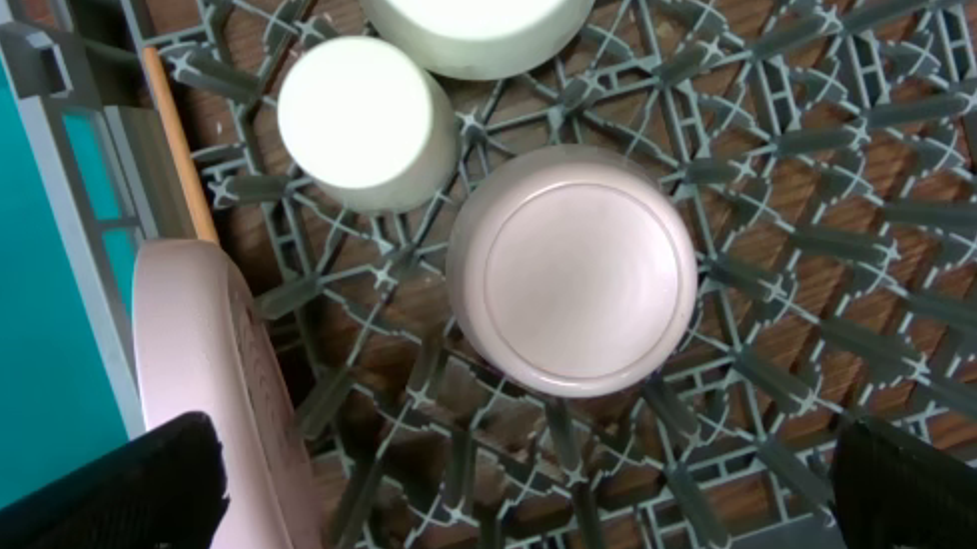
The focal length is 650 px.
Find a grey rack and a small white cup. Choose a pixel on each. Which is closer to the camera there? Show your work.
Grey rack: at (496, 478), depth ≈ 35.5 cm
Small white cup: at (362, 104), depth ≈ 23.9 cm
Compare the depths: 23.9 < 35.5
Closer to the camera: small white cup
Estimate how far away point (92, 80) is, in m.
0.288
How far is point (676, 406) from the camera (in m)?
0.310
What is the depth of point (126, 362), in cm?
25.2
